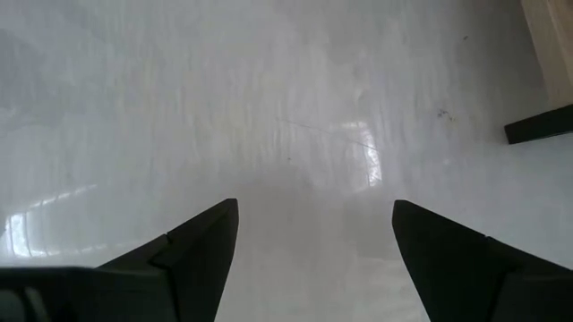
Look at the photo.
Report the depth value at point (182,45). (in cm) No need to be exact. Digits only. 18
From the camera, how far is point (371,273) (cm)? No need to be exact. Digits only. 16
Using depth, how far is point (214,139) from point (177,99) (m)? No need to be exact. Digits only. 0.04
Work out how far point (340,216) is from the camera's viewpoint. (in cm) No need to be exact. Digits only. 17
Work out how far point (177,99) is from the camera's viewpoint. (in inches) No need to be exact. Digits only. 7
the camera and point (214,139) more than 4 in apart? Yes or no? Yes
